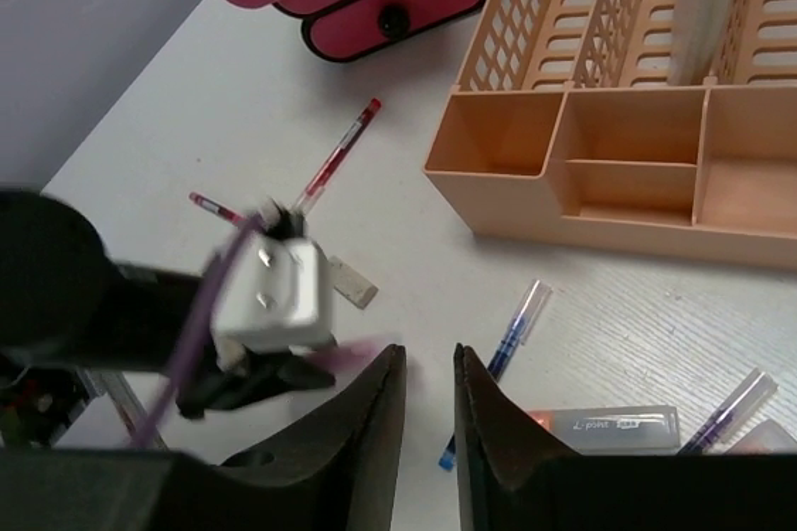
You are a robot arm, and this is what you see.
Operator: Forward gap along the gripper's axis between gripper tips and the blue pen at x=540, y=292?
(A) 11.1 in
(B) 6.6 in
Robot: B
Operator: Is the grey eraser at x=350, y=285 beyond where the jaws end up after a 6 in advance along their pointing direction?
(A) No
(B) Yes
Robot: B
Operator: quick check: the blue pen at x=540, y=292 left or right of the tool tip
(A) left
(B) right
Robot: B
